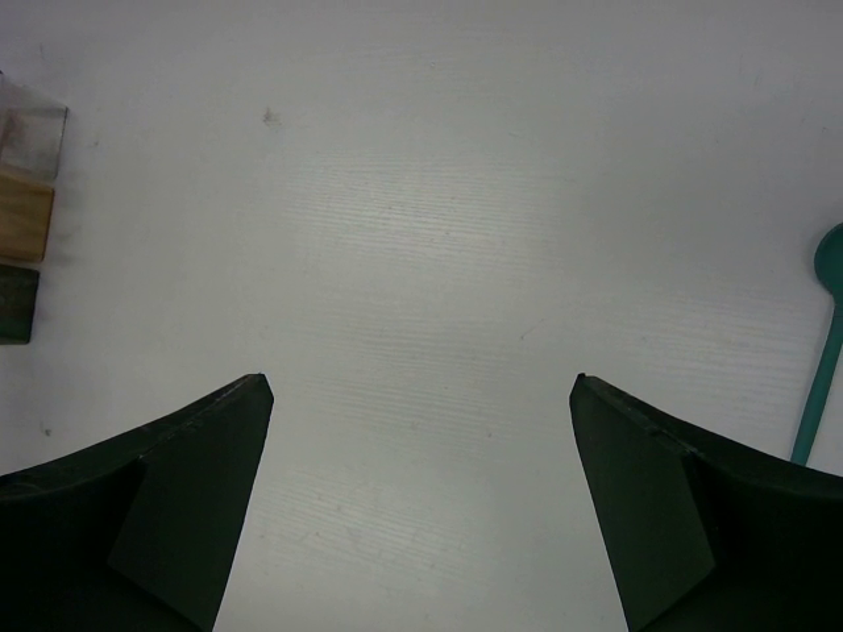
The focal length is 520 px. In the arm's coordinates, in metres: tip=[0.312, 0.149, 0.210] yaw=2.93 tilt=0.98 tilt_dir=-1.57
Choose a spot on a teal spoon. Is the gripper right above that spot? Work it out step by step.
Teal spoon: pixel (830, 250)
Going straight down, the gripper lands at: (517, 372)
Error right in the image ~ 0.175 m
Error up in the image ~ 0.066 m
Image right, in the arm's axes = (cos(yaw), sin(yaw)) = (cos(2.93), sin(2.93)) = (-0.978, 0.210)
Image up, in the arm's axes = (-sin(yaw), cos(yaw)) = (-0.210, -0.978)
Move = error right * image right + error up * image up = 0.175 * (-0.978, 0.210) + 0.066 * (-0.210, -0.978) = (-0.185, -0.028) m
New position = tip + move = (0.312, 0.149) + (-0.185, -0.028) = (0.127, 0.121) m
Length of the move = sqrt((-0.185)**2 + (-0.028)**2) = 0.187 m
Lined up (within 0.02 m)? 0.187 >= 0.02, so no
